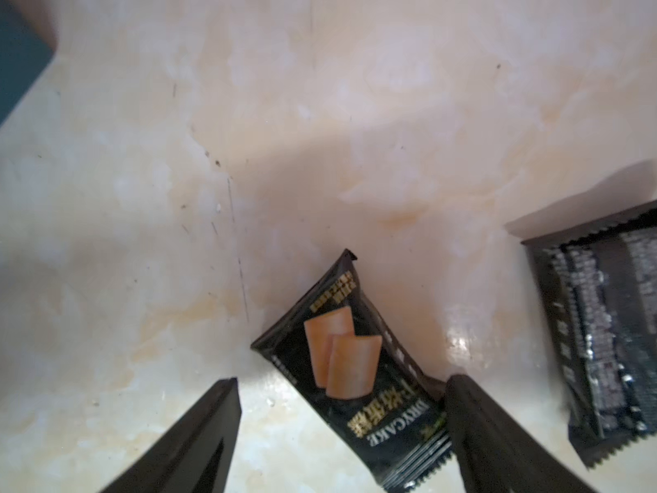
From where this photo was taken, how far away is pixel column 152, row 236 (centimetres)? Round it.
~12 cm.

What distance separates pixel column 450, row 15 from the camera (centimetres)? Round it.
~10 cm.

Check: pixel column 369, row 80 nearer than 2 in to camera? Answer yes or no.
No.

